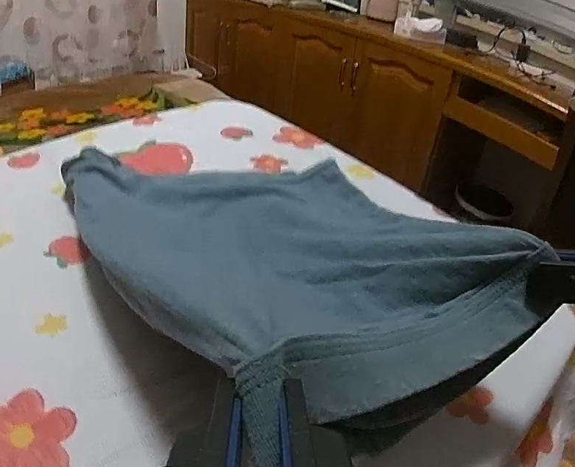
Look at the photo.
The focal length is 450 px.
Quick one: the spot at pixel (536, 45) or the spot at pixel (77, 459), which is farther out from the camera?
the spot at pixel (536, 45)
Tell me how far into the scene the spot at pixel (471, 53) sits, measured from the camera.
approx. 135 cm
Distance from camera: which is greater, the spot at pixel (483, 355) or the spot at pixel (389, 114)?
the spot at pixel (389, 114)
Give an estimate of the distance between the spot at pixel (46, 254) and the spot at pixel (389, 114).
approx. 133 cm
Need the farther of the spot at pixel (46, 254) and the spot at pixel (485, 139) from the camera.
the spot at pixel (485, 139)
